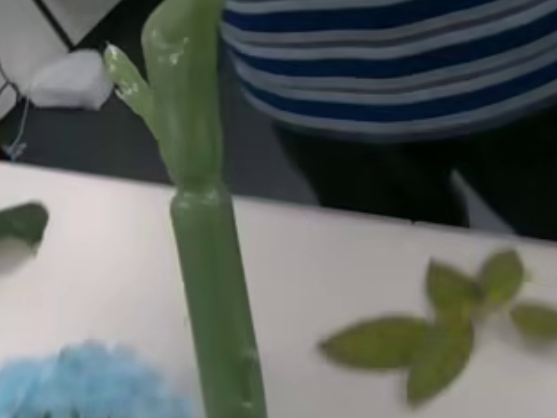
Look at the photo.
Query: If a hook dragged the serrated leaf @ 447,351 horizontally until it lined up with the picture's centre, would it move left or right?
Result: Left
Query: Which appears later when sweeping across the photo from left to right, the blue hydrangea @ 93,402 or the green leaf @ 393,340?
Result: The green leaf
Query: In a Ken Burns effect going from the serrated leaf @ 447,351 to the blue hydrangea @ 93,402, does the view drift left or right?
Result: Left
